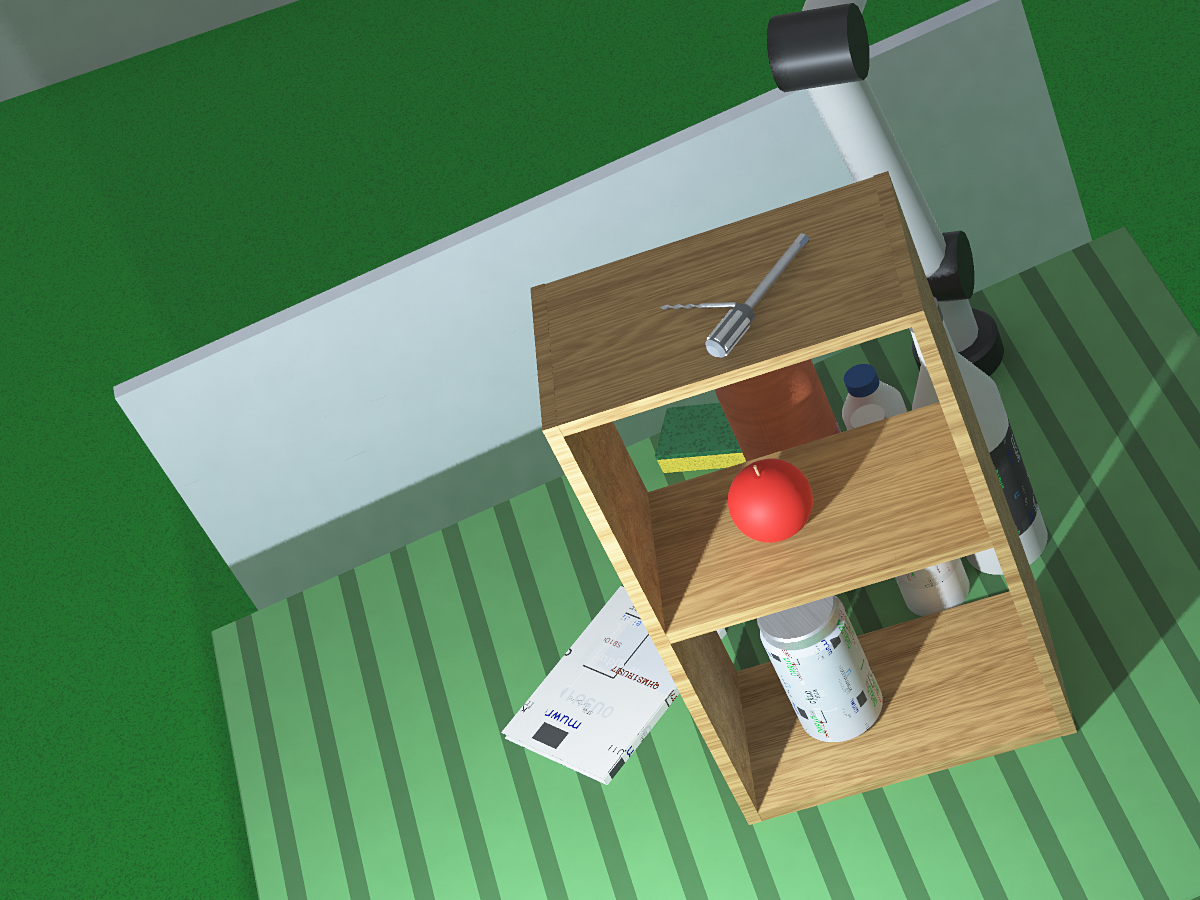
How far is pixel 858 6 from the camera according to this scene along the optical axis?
2228 millimetres

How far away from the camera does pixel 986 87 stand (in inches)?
107.96

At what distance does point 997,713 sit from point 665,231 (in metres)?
0.75

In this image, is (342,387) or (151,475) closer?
(342,387)

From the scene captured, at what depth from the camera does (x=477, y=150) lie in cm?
431.7

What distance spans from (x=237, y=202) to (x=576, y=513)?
2.02 metres

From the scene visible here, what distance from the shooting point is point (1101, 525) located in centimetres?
234.2

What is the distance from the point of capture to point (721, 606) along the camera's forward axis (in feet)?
6.81

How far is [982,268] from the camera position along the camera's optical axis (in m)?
2.90

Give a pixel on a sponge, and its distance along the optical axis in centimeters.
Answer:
(697, 439), 255.9 centimeters

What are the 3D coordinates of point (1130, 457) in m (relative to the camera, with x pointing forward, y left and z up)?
(2.385, -0.482, -0.007)

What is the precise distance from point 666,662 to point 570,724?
308 millimetres

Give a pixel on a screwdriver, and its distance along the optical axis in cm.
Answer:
(745, 310), 190.4 cm

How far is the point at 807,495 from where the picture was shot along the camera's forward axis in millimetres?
2075

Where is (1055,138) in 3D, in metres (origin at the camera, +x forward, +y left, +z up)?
(2.806, -0.487, 0.333)

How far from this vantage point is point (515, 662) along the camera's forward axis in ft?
8.12

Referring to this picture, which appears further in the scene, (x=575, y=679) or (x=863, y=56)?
(x=575, y=679)

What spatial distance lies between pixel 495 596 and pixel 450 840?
28.5 cm

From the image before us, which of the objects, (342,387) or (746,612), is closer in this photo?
(746,612)
